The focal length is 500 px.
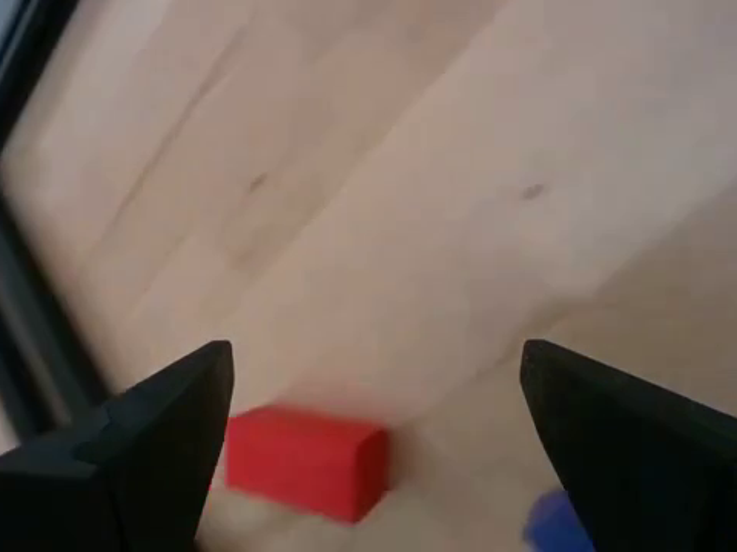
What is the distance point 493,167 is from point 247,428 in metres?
0.136

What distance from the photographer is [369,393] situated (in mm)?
203

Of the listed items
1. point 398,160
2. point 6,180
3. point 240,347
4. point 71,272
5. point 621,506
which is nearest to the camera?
point 621,506

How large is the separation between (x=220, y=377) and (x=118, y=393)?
20.4 cm

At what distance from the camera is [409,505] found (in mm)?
197

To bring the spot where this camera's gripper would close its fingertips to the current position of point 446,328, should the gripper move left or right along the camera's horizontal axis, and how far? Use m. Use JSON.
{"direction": "right", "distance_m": 0.028}

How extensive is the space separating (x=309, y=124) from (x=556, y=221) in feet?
0.353

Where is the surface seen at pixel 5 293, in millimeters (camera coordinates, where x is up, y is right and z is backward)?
(-11, -222, -285)

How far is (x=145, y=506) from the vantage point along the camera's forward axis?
67 mm

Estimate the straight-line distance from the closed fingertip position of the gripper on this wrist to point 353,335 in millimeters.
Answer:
96

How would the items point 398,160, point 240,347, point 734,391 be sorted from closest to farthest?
point 734,391 < point 398,160 < point 240,347

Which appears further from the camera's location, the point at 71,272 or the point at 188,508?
the point at 71,272

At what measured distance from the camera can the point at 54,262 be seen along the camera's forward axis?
11.34 inches

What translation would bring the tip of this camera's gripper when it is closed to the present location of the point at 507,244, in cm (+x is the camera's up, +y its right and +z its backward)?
(3.1, 4.8, -7.1)

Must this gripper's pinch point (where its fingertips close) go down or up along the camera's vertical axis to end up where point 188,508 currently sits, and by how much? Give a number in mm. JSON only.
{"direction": "down", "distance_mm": 20}

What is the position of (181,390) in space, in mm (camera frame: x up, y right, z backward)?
(-19, -30, -78)

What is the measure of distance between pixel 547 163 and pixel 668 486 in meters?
0.126

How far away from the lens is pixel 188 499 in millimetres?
82

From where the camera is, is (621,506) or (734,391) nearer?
(621,506)

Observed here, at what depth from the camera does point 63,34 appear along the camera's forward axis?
0.281m

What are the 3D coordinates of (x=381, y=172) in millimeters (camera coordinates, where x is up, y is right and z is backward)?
(41, 5, -200)

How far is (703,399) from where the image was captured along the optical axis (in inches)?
6.22

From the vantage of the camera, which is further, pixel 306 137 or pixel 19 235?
pixel 19 235

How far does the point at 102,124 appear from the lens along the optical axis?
268 mm

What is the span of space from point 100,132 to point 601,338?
26.8 centimetres

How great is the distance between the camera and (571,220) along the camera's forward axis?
172 mm

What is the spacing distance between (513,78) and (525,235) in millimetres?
55
